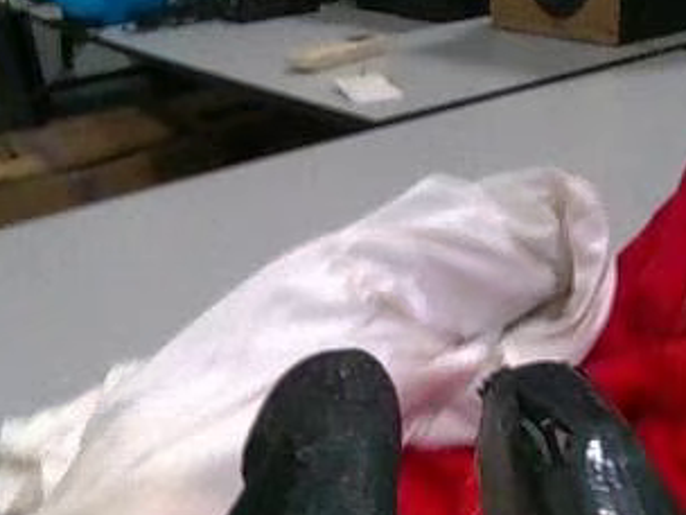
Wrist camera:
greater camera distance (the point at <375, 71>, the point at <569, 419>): The point at <375, 71>.
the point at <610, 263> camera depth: 375 mm.
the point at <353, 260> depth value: 351 mm.
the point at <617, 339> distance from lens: 342 mm.
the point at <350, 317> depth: 332 mm.
